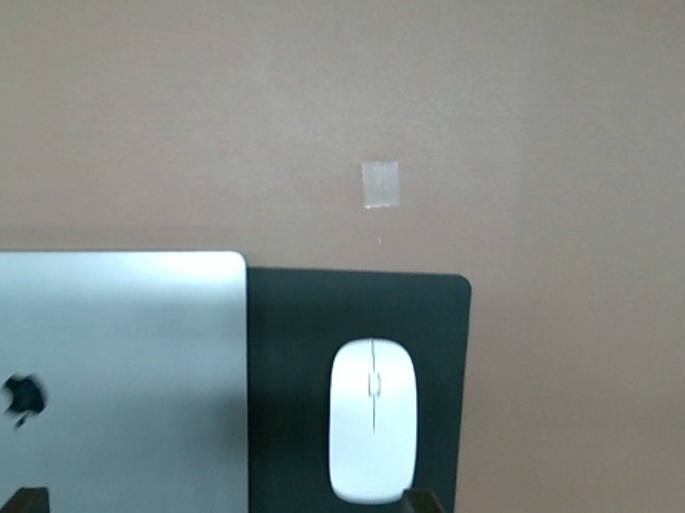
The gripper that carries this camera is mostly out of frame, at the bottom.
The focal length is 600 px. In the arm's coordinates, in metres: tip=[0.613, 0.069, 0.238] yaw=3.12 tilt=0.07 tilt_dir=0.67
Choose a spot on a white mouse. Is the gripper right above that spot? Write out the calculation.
White mouse: at (373, 380)
Spot straight below the gripper: (268, 322)
Error right in the image ≈ 0.070 m
Error up in the image ≈ -0.038 m
Image right, in the arm's axes = (cos(yaw), sin(yaw)) = (cos(3.12), sin(3.12)) = (-1.000, 0.022)
Image up, in the arm's axes = (-sin(yaw), cos(yaw)) = (-0.022, -1.000)
Move = error right × image right + error up × image up = 0.070 × (-1.000, 0.022) + (-0.038) × (-0.022, -1.000) = (-0.069, 0.040) m
Goal = tip + move = (0.613, 0.069) + (-0.069, 0.040) = (0.544, 0.109) m
Length of the move = √((-0.069)² + 0.040²) = 0.080 m
Lined up (within 0.02 m)? 0.080 ≥ 0.02, so no
